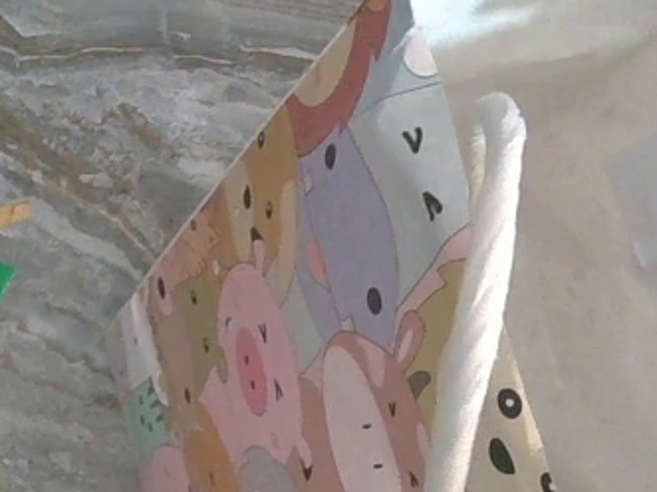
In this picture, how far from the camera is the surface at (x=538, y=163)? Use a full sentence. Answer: The surface at (x=538, y=163) has a depth from the camera of 28 cm.
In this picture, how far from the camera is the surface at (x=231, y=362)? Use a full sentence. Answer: The surface at (x=231, y=362) has a depth from the camera of 26 cm.
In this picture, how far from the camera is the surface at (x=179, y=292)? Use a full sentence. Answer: The surface at (x=179, y=292) has a depth from the camera of 29 cm.
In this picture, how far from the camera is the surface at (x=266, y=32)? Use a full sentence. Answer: The surface at (x=266, y=32) has a depth from the camera of 51 cm.
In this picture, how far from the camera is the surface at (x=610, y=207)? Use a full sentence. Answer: The surface at (x=610, y=207) has a depth from the camera of 26 cm.
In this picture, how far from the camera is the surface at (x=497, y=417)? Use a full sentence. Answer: The surface at (x=497, y=417) has a depth from the camera of 15 cm.
